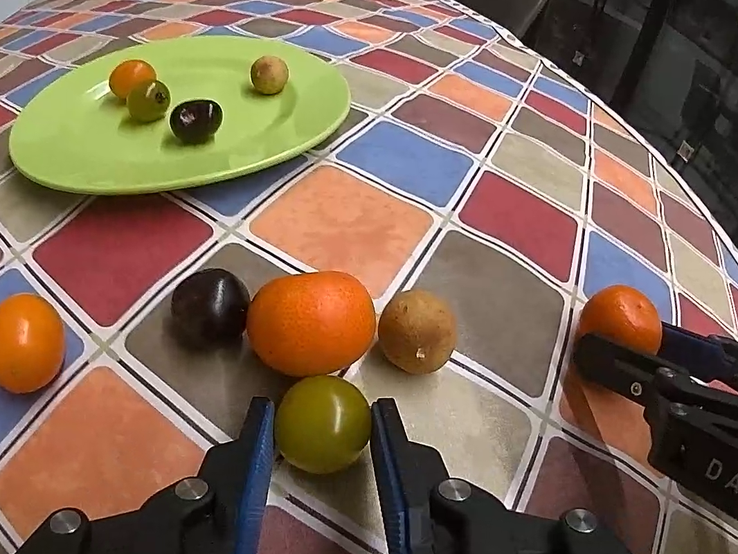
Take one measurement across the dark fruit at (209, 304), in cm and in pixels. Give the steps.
True size ≈ 2.5 cm
Edge pixels: (204, 270), (216, 345)
Size in the image = √((216 - 204)² + (345 - 270)²) = 76 px
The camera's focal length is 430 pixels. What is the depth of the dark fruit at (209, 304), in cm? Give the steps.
Distance from the camera = focal length × true size / size in the image = 430 × 2.5 / 76 = 14.1 cm
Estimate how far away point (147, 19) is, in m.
0.393
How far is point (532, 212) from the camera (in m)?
0.220
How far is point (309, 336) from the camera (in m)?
0.118
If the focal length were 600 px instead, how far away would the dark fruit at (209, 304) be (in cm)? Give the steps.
Distance from the camera = focal length × true size / size in the image = 600 × 2.5 / 76 = 19.7 cm
